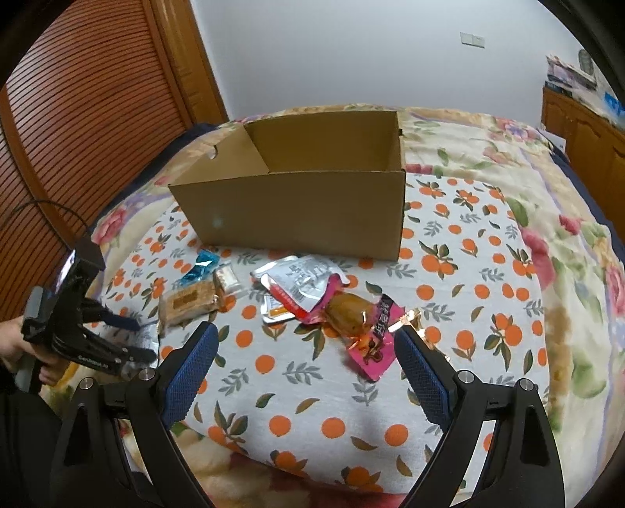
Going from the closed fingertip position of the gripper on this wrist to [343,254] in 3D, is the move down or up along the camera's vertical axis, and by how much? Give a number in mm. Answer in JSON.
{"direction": "up", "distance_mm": 42}

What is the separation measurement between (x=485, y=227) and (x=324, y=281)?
0.261 m

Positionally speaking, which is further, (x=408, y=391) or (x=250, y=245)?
(x=250, y=245)

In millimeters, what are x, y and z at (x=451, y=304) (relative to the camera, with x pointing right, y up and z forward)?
(161, -50, 228)

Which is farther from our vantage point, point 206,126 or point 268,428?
point 206,126

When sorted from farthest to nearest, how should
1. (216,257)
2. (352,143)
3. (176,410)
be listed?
(352,143) → (216,257) → (176,410)

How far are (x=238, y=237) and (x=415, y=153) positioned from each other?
18.59 inches

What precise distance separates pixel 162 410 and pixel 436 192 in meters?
0.442

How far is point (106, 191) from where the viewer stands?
1.911 feet

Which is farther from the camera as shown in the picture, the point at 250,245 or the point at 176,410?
the point at 250,245

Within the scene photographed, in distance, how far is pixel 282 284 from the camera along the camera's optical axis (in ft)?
0.888

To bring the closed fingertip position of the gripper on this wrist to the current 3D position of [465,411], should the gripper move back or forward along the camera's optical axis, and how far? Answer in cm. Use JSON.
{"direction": "back", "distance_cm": 7.6}

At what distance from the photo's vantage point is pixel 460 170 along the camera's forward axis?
1.402 feet

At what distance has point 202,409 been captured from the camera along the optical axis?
0.200 m

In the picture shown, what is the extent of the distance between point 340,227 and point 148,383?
236mm

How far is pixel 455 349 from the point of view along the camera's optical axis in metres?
0.194

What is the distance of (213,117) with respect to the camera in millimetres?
1633

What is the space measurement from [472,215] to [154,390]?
414 millimetres

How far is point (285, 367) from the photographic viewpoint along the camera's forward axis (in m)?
0.223

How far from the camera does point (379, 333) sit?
0.210 metres

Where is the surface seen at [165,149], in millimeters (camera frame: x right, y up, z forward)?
(-528, 412, 728)

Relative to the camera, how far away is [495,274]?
234 mm

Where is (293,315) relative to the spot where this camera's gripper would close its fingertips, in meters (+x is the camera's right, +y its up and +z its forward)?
(-0.014, -0.025, 0.127)

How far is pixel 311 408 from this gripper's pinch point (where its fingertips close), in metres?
0.117

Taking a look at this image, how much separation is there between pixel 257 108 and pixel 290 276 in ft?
6.325

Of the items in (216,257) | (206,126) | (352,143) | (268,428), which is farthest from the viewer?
(206,126)

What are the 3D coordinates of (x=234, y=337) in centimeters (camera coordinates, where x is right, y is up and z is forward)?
(-8.1, -8.9, 25.5)
